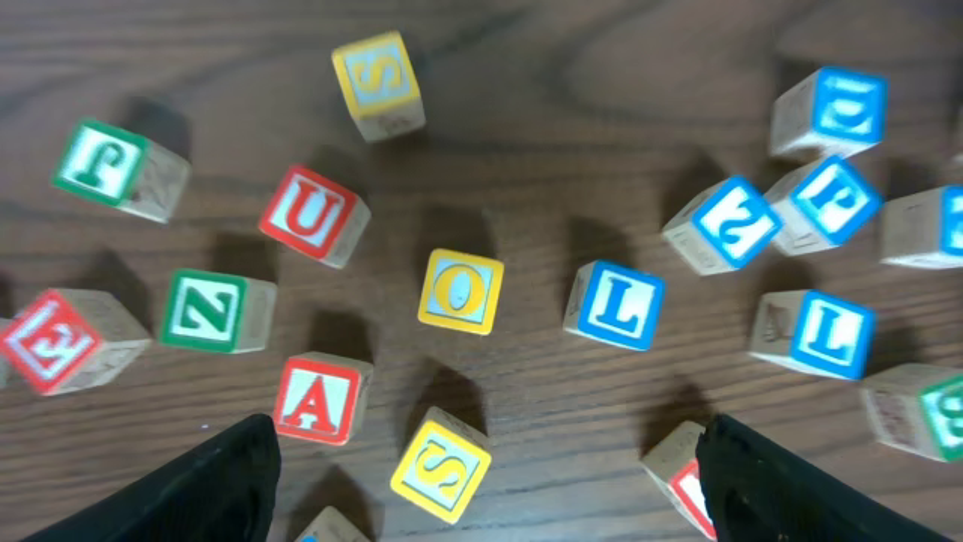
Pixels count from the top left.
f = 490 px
Does a 1 centimetre opening suffice to grasp the yellow block at <462, 277> across its width? -> No
How far is the pale block at <831, 110> from the yellow block at <462, 277>? Answer in cm. -> Approximately 17.4 centimetres.
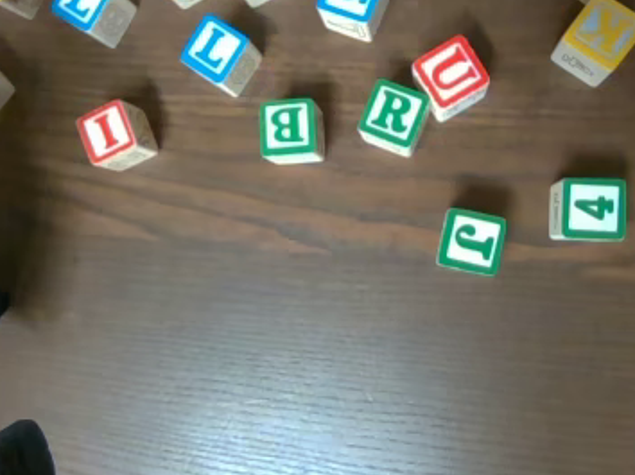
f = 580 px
Does a 5 centimetres opening suffice to grasp the green-framed block at <472, 241> across its width? -> Yes
How far is the yellow block at <608, 27> from the green-framed block at <472, 241>? Answer in cm. -> Approximately 12.5 centimetres.
